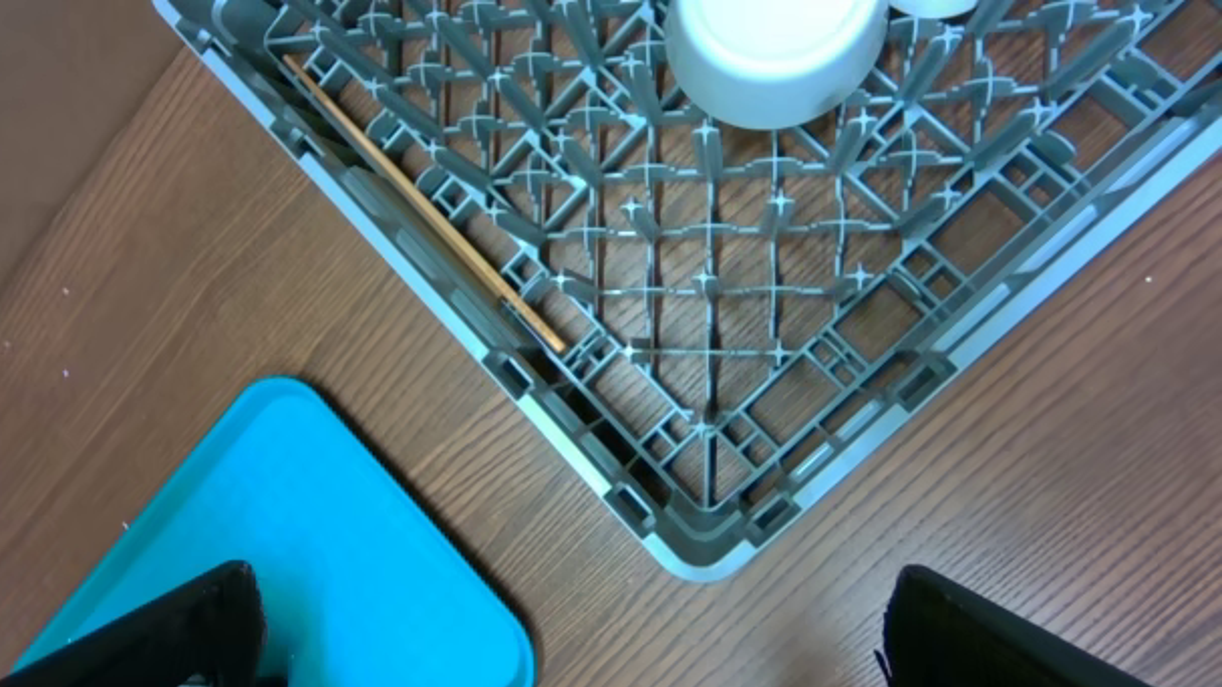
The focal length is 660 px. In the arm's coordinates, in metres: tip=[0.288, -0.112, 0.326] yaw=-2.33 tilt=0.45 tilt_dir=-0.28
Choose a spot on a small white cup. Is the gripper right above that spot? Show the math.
Small white cup: pixel (772, 59)
Going straight down, the gripper lands at: (687, 401)
Error right in the picture ~ 0.043 m
Error up in the picture ~ 0.174 m
Picture right, in the arm's axes = (cos(yaw), sin(yaw)) = (cos(-2.33), sin(-2.33)) = (-0.688, -0.725)
Picture up, in the arm's axes = (-sin(yaw), cos(yaw)) = (0.725, -0.688)
Move = error right * picture right + error up * picture up = 0.043 * (-0.688, -0.725) + 0.174 * (0.725, -0.688) = (0.097, -0.151) m
Goal = tip + move = (0.288, -0.112) + (0.097, -0.151) = (0.385, -0.263) m
Length of the move = sqrt(0.097**2 + (-0.151)**2) = 0.179 m
Lined up (within 0.02 m)? 0.179 >= 0.02, so no
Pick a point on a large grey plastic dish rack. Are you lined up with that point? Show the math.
Large grey plastic dish rack: pixel (1138, 93)
Going straight down, the gripper lands at: (687, 401)
Error right in the picture ~ 0.234 m
Error up in the picture ~ 0.171 m
Picture right, in the arm's axes = (cos(yaw), sin(yaw)) = (cos(-2.33), sin(-2.33)) = (-0.688, -0.725)
Picture up, in the arm's axes = (-sin(yaw), cos(yaw)) = (0.725, -0.688)
Move = error right * picture right + error up * picture up = 0.234 * (-0.688, -0.725) + 0.171 * (0.725, -0.688) = (-0.037, -0.287) m
Goal = tip + move = (0.288, -0.112) + (-0.037, -0.287) = (0.251, -0.399) m
Length of the move = sqrt((-0.037)**2 + (-0.287)**2) = 0.289 m
Lined up (within 0.02 m)? 0.289 >= 0.02, so no
